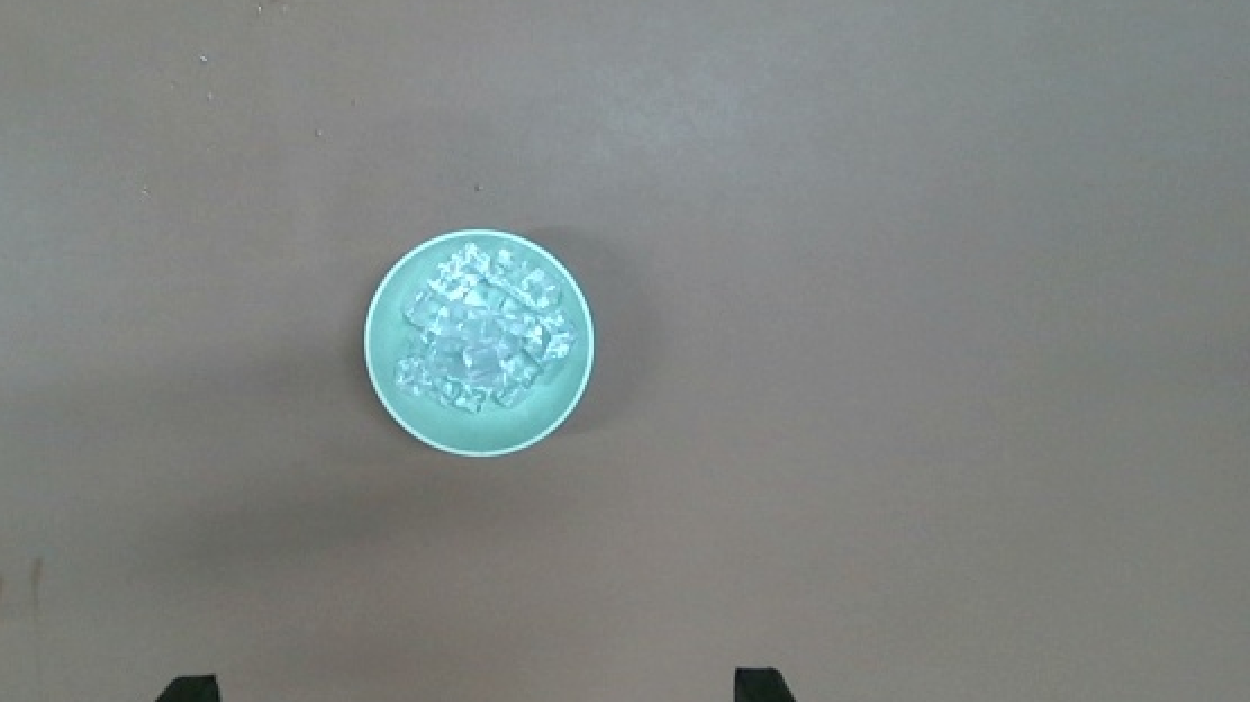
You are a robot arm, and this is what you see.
Tell me the width of the bowl at [493, 433] in the real world. Give it in centimetres.
13.5 centimetres
Along the viewing direction, how far away is the bowl at [493, 433]? Give it in centimetres.
53.8 centimetres
